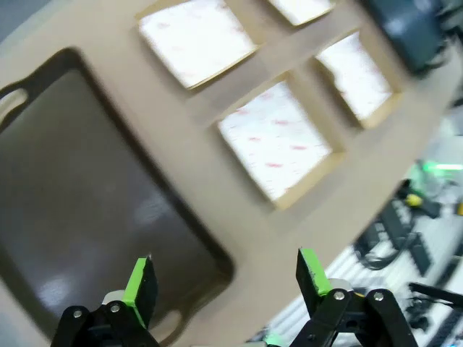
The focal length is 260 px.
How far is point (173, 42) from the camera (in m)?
0.334
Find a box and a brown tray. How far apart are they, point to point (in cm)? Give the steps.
Box: pixel (277, 131), depth ≈ 35.9 cm
Brown tray: pixel (89, 205), depth ≈ 30.0 cm
Difference in the image plane ≈ 26.5 cm
Depth difference = 35.9 − 30.0 = 5.9 cm
Total distance = √(difference in the image plane² + depth difference²) = √(26.5² + 5.9²) = 27.1 cm
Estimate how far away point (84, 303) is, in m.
0.287
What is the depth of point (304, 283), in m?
0.122
